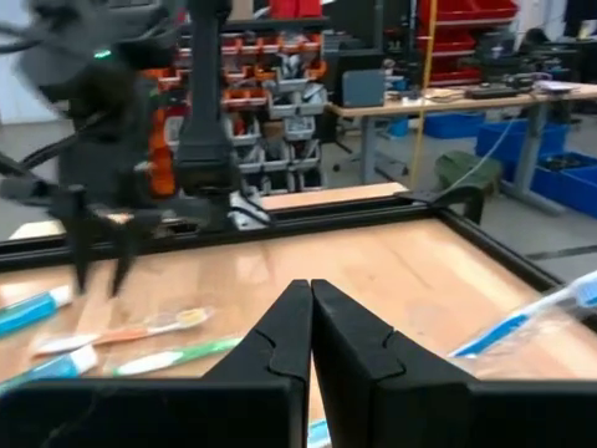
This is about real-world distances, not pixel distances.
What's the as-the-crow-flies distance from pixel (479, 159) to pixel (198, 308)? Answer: 2.99 m
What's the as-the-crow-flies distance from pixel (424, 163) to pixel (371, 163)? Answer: 0.92 m
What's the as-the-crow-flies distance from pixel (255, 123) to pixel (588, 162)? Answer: 2.50 m
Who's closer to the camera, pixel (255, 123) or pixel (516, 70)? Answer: pixel (255, 123)
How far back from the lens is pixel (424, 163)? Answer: 3.50 m
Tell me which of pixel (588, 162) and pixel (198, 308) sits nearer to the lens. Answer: pixel (198, 308)
